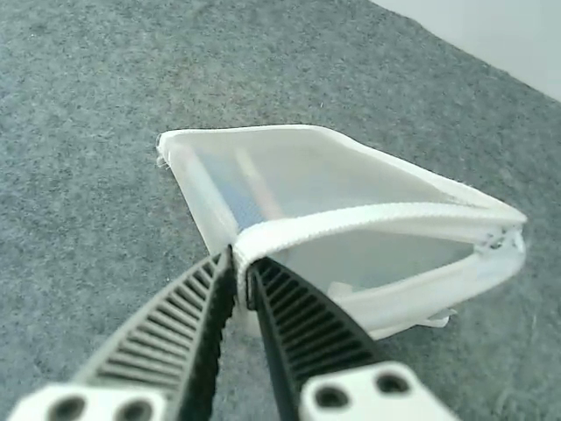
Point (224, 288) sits 12.0 centimeters from the camera.
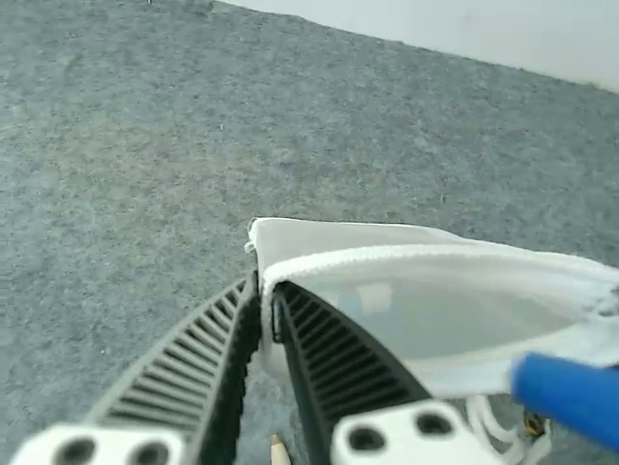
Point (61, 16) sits 41.1 centimeters from the camera.
